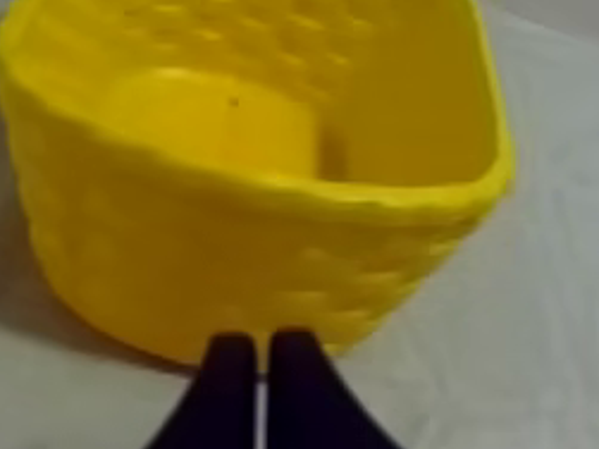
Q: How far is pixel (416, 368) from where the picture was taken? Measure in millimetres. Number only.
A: 399
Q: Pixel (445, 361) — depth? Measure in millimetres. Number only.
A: 408
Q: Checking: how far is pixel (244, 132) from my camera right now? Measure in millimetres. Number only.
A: 487
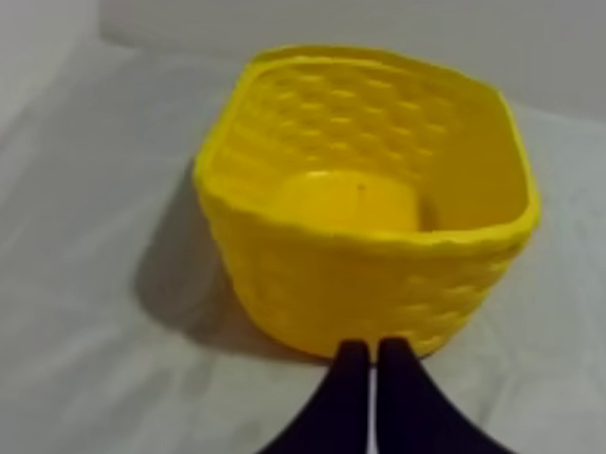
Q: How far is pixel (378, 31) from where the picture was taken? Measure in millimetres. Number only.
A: 656
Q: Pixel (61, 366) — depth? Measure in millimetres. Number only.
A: 339
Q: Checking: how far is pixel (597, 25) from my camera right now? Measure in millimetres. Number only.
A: 607
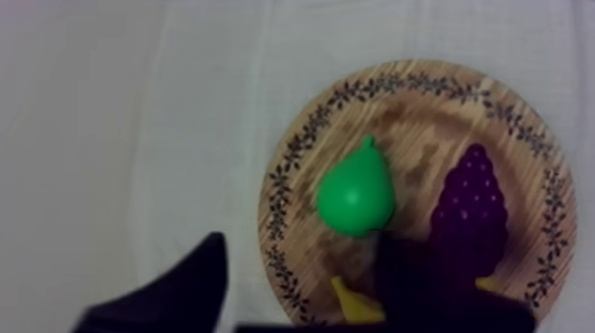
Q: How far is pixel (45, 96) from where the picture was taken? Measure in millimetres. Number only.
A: 373
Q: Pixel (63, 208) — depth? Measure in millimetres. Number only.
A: 414
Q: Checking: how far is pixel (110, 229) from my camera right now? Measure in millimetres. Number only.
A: 487
